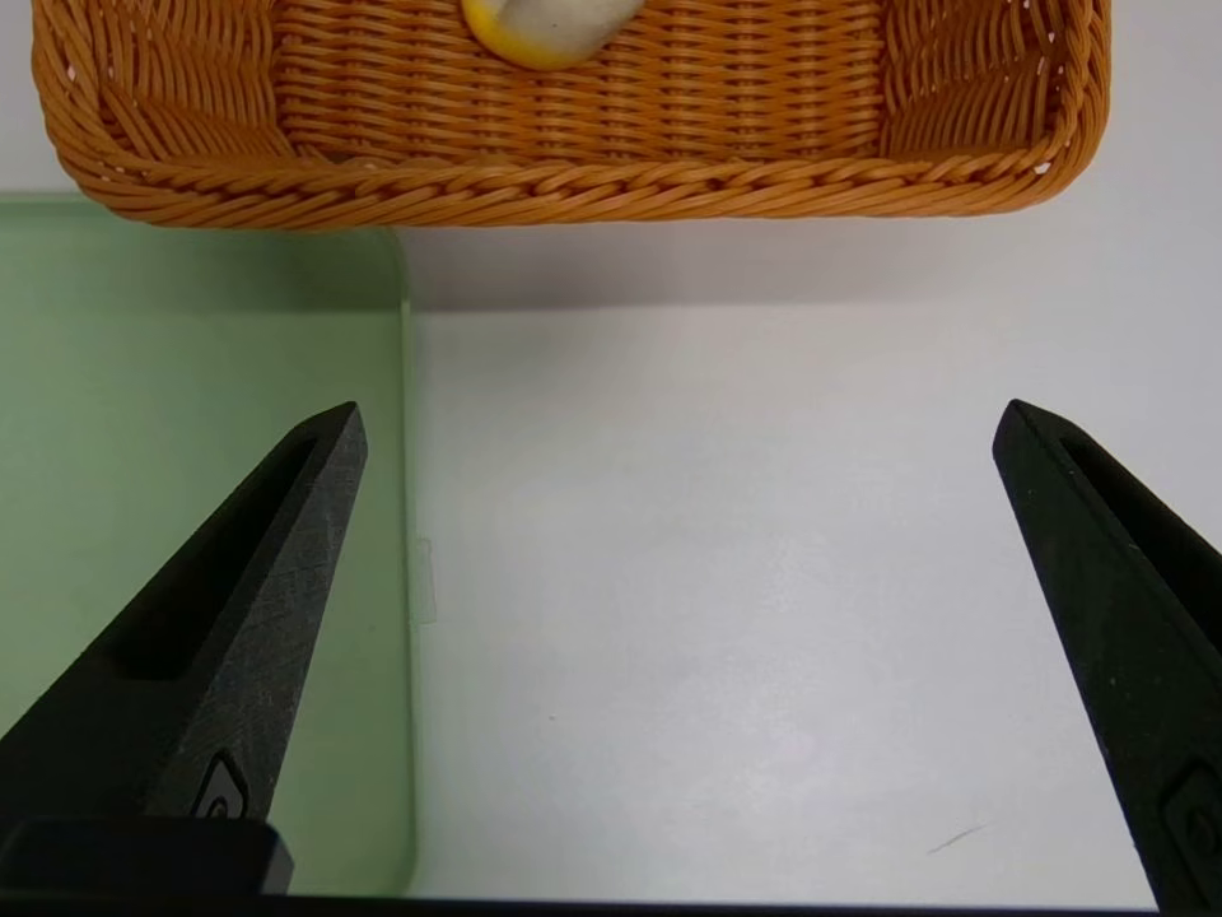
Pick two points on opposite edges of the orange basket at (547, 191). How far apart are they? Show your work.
Physical size ≈ 29.0 cm
Opposite edges: (43, 115), (1108, 115)
Size in pixels = 1108 − 43 = 1065 px
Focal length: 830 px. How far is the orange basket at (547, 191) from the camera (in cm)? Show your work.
Distance = focal length × physical size ÷ size in pixels = 830 × 29.0 ÷ 1065 = 22.6 cm
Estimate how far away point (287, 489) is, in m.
0.099
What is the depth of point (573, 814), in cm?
30.6
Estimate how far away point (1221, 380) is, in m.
0.325
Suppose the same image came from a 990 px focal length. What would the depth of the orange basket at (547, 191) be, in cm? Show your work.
Distance = focal length × physical size ÷ size in pixels = 990 × 29.0 ÷ 1065 = 27.0 cm
